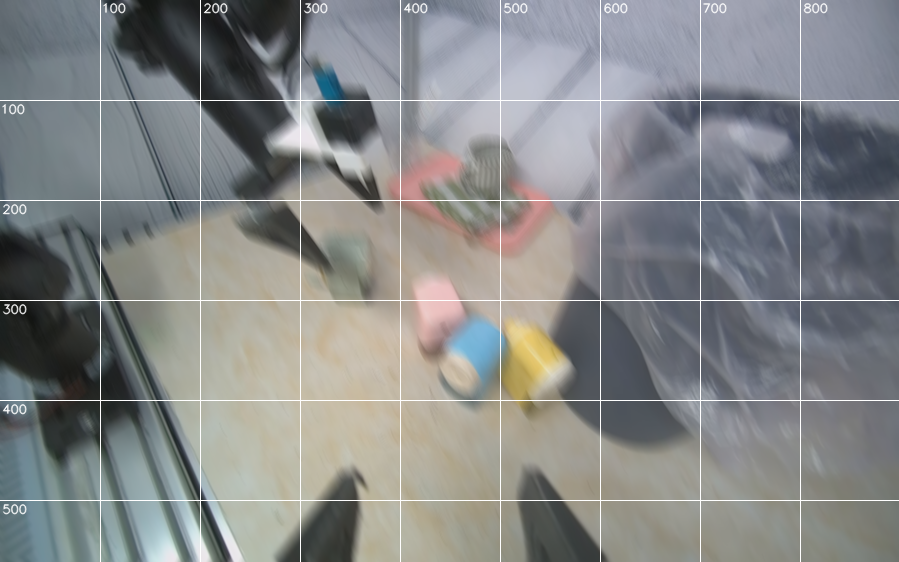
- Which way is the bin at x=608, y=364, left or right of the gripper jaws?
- right
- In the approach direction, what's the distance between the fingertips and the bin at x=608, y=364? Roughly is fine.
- roughly 182 mm
